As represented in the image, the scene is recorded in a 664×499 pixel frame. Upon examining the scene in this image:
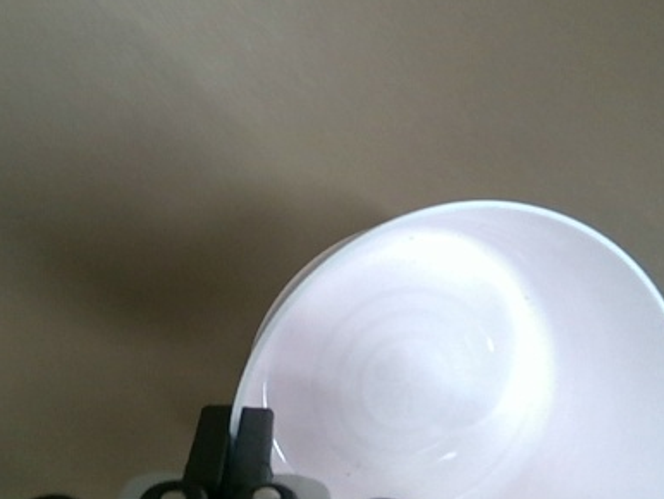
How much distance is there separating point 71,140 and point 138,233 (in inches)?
1.72

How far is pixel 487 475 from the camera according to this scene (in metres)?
0.22

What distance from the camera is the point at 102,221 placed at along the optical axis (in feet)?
0.82

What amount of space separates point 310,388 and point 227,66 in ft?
0.41

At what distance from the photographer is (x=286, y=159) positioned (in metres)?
0.26

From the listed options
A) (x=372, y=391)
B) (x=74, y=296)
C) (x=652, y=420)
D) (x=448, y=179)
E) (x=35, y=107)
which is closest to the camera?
(x=652, y=420)

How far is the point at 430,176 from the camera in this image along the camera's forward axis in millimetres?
278

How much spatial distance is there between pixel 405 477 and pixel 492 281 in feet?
0.22

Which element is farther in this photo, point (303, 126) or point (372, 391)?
point (303, 126)

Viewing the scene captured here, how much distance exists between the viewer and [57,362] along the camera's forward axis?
26.0 centimetres

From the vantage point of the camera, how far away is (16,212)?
24.3cm

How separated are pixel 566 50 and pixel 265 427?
8.20 inches

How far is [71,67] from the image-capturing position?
0.771ft

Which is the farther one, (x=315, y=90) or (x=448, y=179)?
(x=448, y=179)

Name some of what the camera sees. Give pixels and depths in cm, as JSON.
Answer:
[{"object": "pale pink bowl", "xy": [479, 377], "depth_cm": 21.7}]

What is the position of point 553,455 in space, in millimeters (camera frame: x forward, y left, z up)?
(208, -65, -60)

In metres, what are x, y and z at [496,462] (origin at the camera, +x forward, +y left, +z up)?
(0.217, -0.050, -0.065)

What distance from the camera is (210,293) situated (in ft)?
0.88
